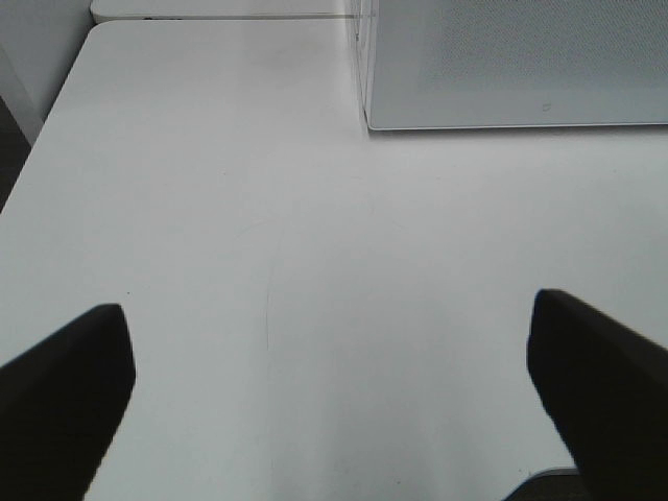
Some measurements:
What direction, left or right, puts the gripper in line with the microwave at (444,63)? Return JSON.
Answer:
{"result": "right"}
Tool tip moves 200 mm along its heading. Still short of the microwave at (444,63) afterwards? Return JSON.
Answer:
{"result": true}
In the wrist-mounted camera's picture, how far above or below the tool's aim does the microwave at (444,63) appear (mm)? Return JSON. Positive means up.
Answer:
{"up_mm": 46}
